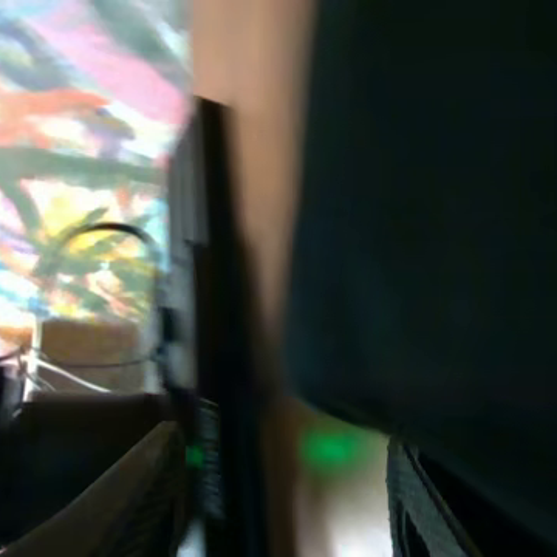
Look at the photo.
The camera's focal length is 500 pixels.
In the left-right direction, the black fabric near x=534, y=311 is displaced from the claw by 5 cm to the right.
Seen from the camera, the black fabric near x=534, y=311 lies at a depth of 11 cm.
For the jaws to point directly at the black fabric near x=534, y=311, the camera frame direction is up.
